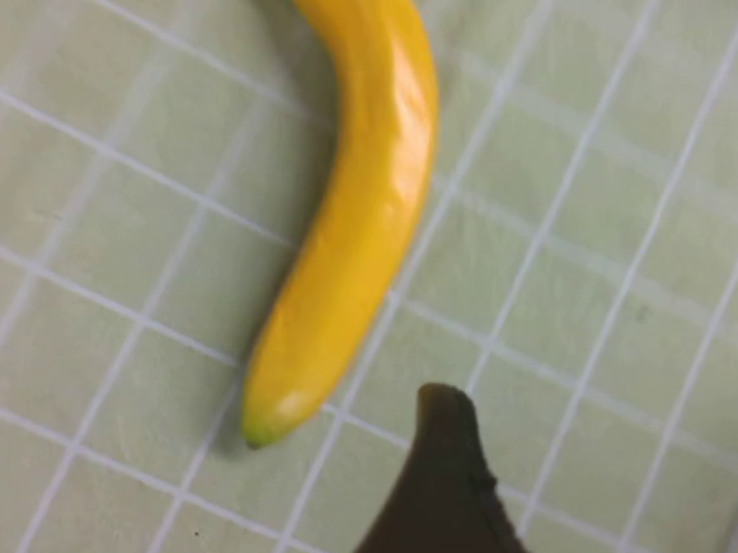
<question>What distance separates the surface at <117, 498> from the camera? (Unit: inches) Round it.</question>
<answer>11in</answer>
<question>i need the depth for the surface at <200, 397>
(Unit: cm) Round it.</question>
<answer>28cm</answer>
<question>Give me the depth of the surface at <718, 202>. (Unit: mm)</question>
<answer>313mm</answer>
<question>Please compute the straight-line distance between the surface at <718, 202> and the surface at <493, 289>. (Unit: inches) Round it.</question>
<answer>4in</answer>
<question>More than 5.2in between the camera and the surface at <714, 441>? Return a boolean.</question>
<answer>true</answer>
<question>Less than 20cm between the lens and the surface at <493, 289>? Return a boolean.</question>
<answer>false</answer>
